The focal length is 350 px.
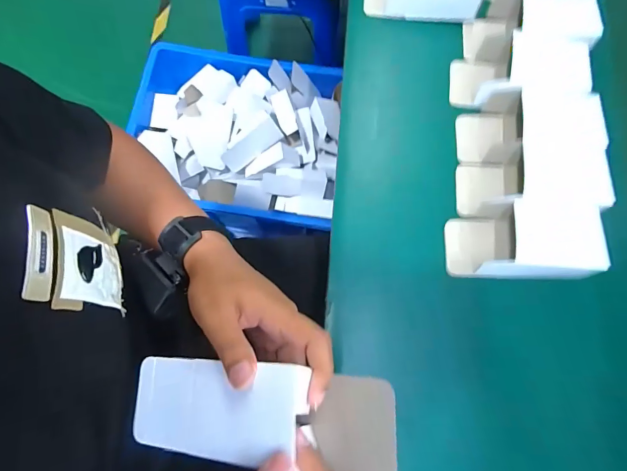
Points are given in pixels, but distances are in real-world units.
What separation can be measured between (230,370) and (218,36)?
1622 mm

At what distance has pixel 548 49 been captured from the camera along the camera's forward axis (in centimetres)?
39.9

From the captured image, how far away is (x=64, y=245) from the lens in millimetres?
235

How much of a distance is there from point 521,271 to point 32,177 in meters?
0.43

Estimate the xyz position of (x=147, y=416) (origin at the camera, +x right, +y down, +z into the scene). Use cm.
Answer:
(-12.8, 13.9, 26.8)

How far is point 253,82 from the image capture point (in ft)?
2.88

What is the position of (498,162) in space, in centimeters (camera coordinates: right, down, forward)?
(21.9, -8.7, 40.7)

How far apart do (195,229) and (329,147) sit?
593 mm

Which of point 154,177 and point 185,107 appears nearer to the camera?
point 154,177

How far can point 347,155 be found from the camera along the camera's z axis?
1.354 ft

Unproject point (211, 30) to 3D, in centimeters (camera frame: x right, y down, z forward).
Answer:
(-44.0, -88.4, 149.0)

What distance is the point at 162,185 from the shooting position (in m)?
0.36

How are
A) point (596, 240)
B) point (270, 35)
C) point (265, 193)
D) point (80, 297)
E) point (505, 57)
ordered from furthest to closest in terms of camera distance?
1. point (270, 35)
2. point (265, 193)
3. point (505, 57)
4. point (596, 240)
5. point (80, 297)

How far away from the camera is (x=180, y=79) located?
89.6cm

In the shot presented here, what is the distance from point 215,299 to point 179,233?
82mm

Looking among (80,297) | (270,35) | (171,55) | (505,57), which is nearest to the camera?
(80,297)

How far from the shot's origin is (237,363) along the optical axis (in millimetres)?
231

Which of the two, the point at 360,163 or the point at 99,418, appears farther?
the point at 360,163

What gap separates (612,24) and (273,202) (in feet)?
2.29

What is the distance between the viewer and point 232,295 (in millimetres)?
261

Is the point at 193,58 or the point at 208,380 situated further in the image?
the point at 193,58

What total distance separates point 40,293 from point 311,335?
17.1 centimetres

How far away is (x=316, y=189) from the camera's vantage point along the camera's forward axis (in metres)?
0.79
